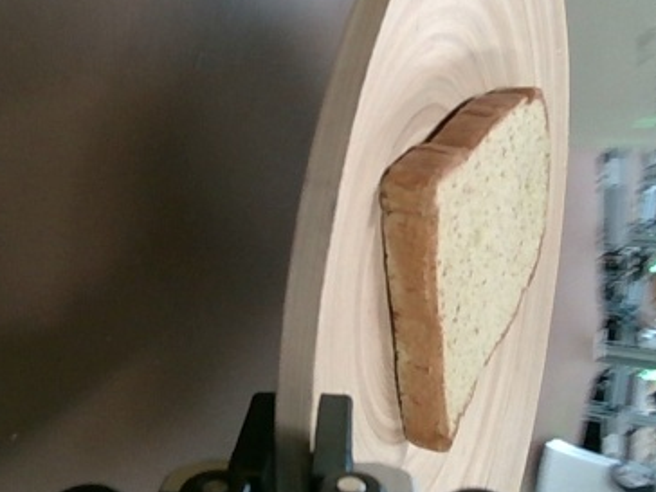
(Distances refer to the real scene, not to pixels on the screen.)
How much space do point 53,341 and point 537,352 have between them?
0.846 feet

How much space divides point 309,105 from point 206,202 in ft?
0.289

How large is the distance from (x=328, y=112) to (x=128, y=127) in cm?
10.7

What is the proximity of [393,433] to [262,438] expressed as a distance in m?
0.115

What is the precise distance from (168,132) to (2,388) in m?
0.099

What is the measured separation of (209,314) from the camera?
27.2 centimetres

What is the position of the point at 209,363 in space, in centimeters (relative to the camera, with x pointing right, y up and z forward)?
(-4.5, -4.5, 27.5)

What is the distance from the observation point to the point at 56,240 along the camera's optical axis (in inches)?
8.14

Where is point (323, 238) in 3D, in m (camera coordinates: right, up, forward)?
(-0.001, 0.002, 0.140)

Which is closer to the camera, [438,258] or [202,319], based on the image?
[438,258]

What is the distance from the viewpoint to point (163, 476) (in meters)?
0.256

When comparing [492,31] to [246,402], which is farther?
[246,402]

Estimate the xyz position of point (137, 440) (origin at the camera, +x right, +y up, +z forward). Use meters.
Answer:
(-0.065, -0.066, 0.244)

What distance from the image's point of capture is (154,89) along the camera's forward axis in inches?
9.31

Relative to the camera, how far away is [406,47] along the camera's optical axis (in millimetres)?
211

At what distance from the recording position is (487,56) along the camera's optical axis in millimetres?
273

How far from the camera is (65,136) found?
206 mm

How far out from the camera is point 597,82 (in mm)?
758

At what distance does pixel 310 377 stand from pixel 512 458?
10.12 inches

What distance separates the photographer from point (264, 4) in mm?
291

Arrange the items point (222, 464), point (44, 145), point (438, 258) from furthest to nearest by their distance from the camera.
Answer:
point (438, 258)
point (44, 145)
point (222, 464)

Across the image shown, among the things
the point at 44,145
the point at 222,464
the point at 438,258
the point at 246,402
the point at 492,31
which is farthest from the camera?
the point at 246,402

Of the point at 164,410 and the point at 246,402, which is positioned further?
the point at 246,402
